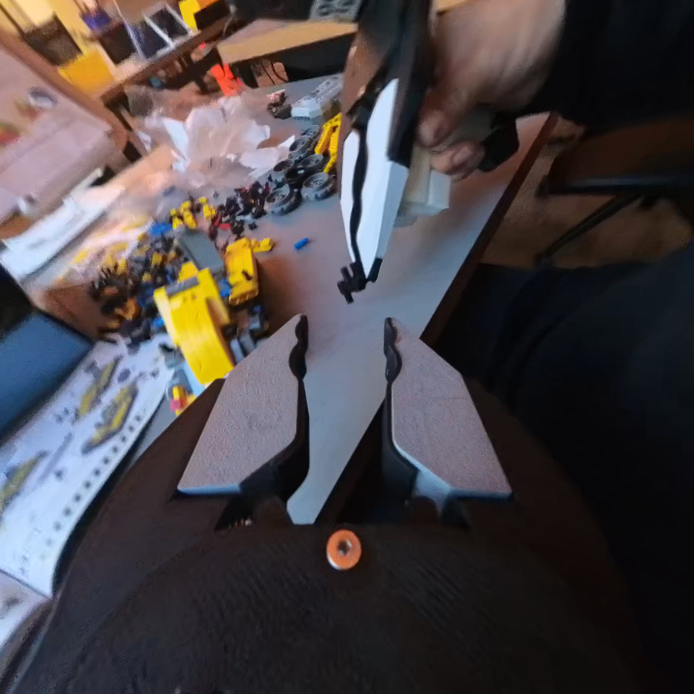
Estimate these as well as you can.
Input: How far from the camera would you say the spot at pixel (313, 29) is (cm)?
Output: Roughly 52.7 centimetres from the viewpoint.
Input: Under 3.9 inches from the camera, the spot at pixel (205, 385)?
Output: no
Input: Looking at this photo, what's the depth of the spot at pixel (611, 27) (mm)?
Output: It's about 165 millimetres away.
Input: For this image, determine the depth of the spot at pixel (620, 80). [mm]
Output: 184 millimetres or so.
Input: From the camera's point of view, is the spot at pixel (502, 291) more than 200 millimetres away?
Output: yes
